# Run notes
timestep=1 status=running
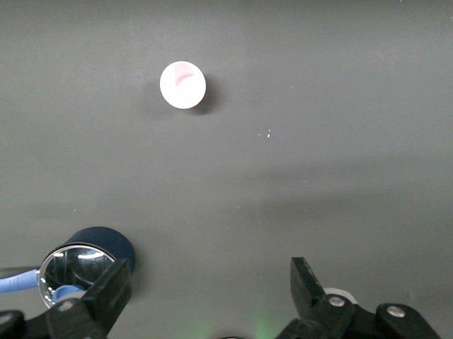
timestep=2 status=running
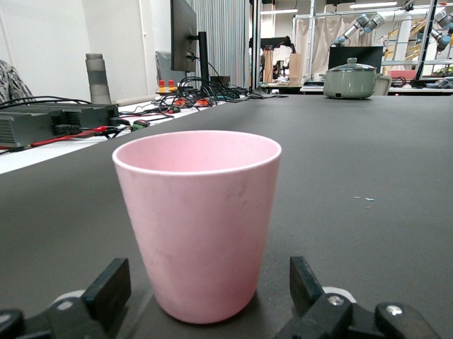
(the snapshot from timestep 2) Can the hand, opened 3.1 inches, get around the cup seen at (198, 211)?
yes
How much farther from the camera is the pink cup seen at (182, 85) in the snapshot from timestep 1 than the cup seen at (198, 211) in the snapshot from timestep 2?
15.9 inches
